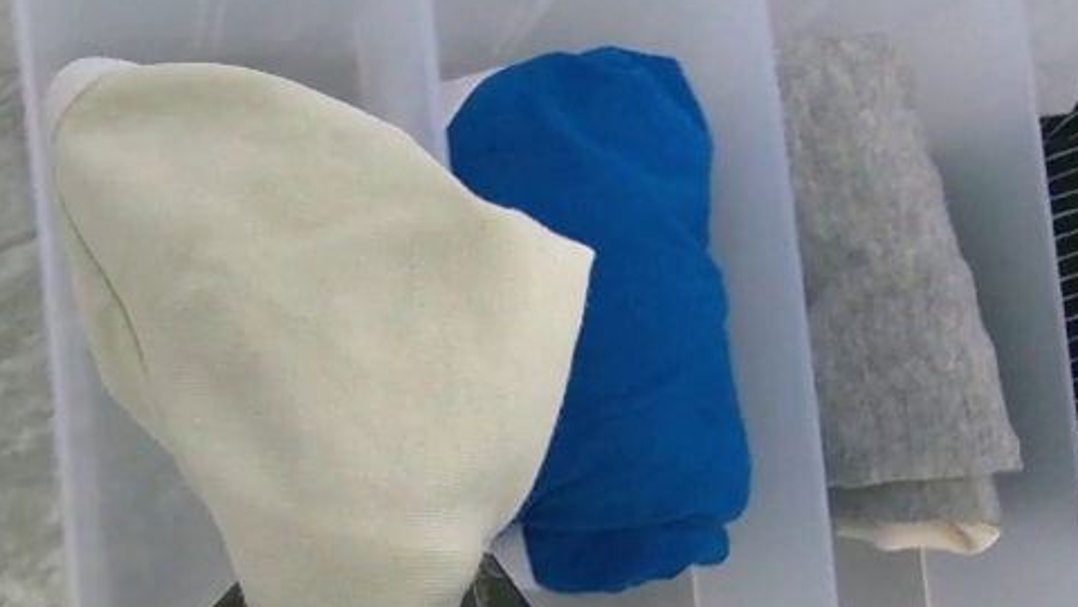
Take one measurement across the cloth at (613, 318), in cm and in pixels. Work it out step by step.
True size ~ 10.7 cm
Endpoints: (562, 54), (663, 577)
Size in the image = sqrt((663 - 562)**2 + (577 - 54)**2) = 533 px
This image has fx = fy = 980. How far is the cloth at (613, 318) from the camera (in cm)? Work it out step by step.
Distance from the camera = focal length * true size / size in the image = 980 * 10.7 / 533 = 19.7 cm
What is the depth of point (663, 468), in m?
0.191
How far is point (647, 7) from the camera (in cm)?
20.5
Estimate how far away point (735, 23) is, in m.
0.203
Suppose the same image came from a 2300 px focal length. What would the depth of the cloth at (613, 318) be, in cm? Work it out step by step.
Distance from the camera = focal length * true size / size in the image = 2300 * 10.7 / 533 = 46.2 cm
